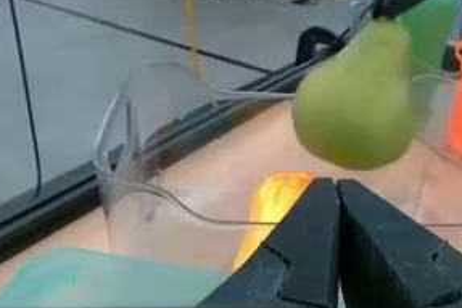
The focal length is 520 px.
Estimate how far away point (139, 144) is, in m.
0.406
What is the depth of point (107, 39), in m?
3.130
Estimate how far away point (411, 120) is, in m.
0.315
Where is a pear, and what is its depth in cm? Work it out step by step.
Pixel: (353, 113)
Endpoints: (349, 42), (357, 168)
Apparent size = √((357 - 349)² + (168 - 42)²) = 126 px
Real size ≈ 7.5 cm
Distance from the camera = focal length · real size / apparent size = 520 · 7.5 / 126 = 31.0 cm
